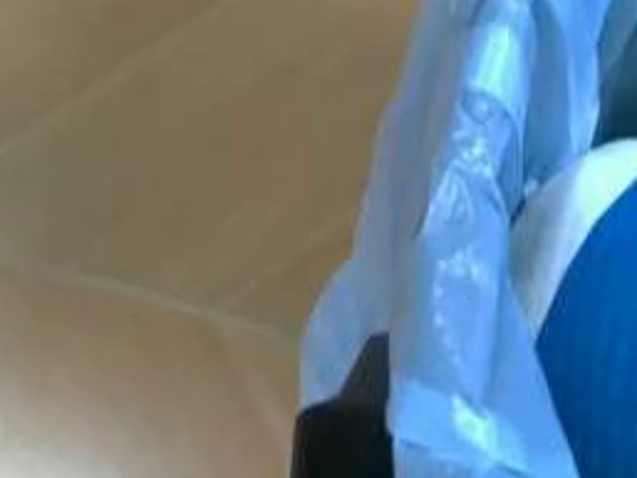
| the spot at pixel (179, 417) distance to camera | 49.0 cm. |
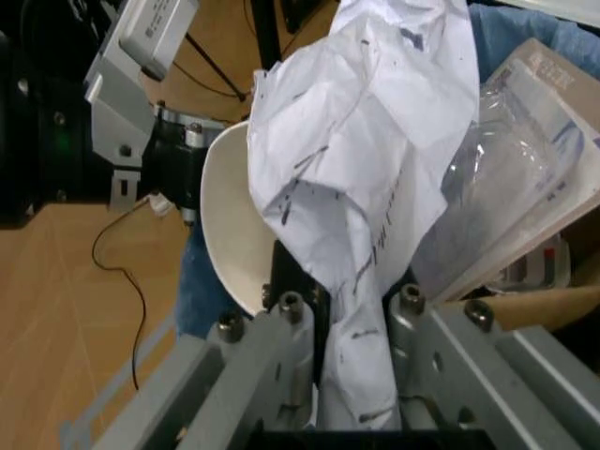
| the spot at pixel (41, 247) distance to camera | 136.1 cm. |
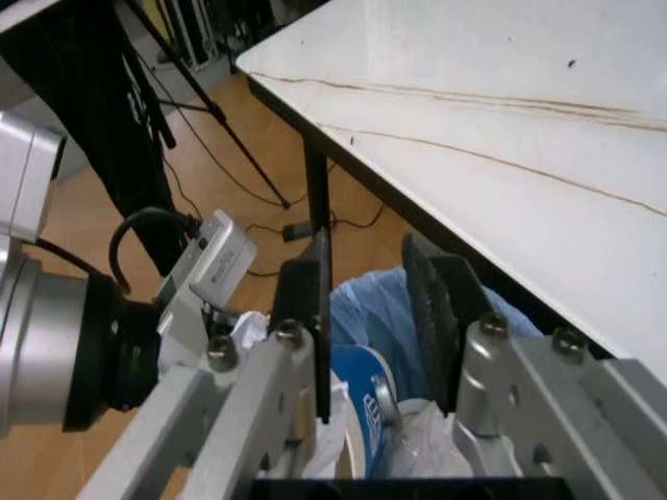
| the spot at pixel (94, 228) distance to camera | 189.8 cm. |
